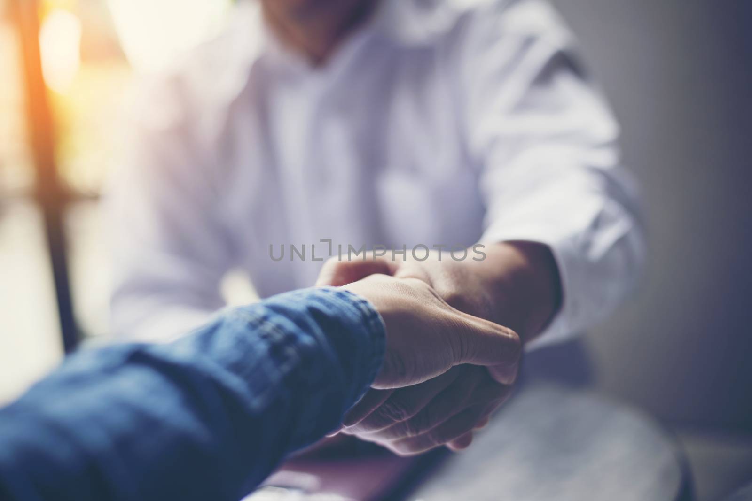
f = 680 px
Question: Estimate depth: the shirt cuff at pixel (370, 336).
Answer: around 18.3 inches

Question: Estimate depth: the surface at (259, 364).
Answer: around 15.9 inches

Question: Estimate depth: the surface at (341, 321).
Answer: around 17.9 inches

Question: Estimate depth: the surface at (167, 419).
Answer: around 14.0 inches

Question: Estimate depth: the surface at (347, 354).
Answer: around 17.7 inches

